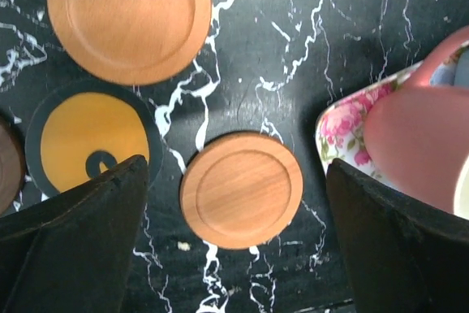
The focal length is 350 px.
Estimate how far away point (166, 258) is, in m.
0.259
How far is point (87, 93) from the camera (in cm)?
21.3
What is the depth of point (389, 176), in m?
0.224
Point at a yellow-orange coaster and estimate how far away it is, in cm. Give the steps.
Pixel: (92, 128)
Endpoints: (25, 144), (155, 125)
Size in the image = sqrt((155 - 25)^2 + (144 - 125)^2) = 131 px
Actual size: about 7.8 cm
Depth = focal length * actual size / size in the image = 350 * 7.8 / 131 = 20.8 cm
